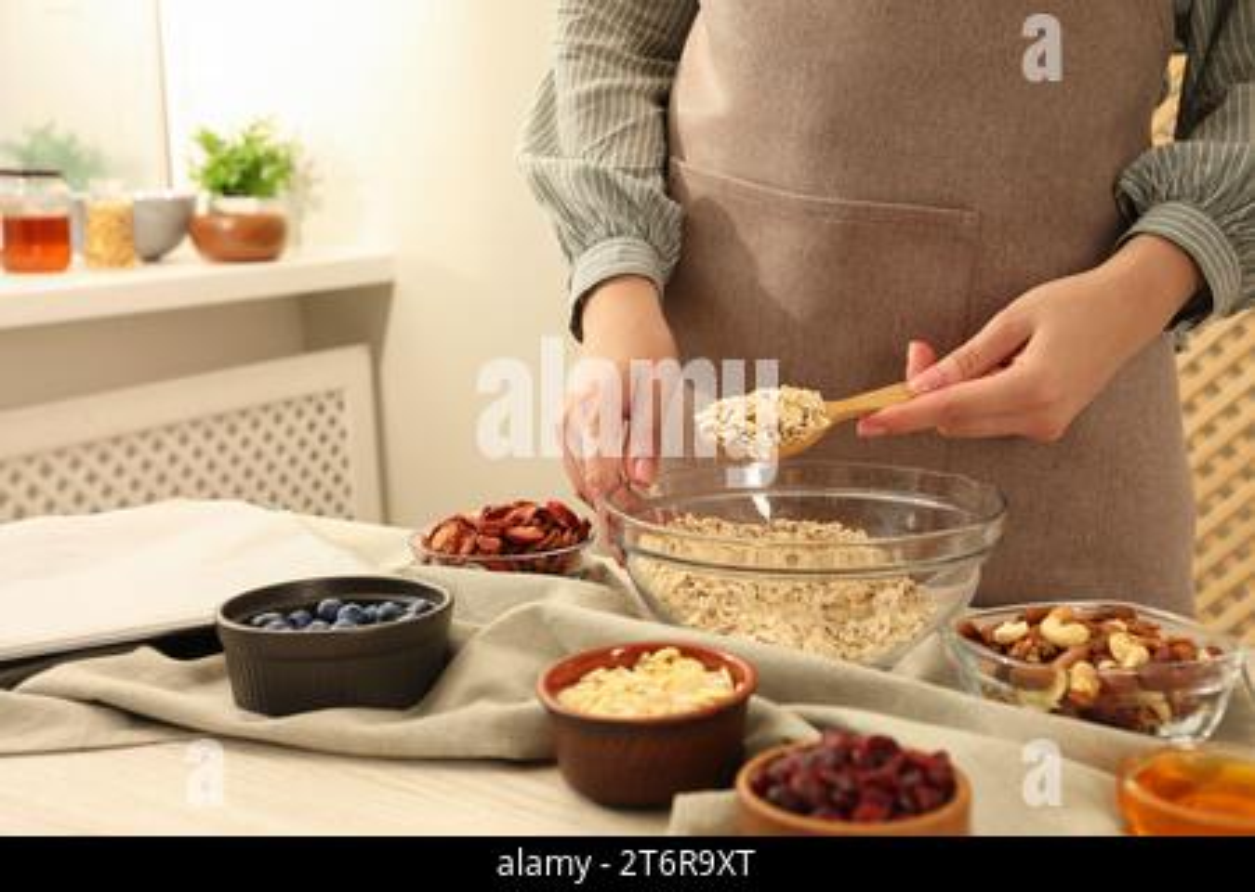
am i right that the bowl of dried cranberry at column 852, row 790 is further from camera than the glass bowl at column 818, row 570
no

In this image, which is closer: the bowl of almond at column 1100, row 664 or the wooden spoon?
the bowl of almond

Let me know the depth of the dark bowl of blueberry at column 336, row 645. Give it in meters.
about 1.37 metres

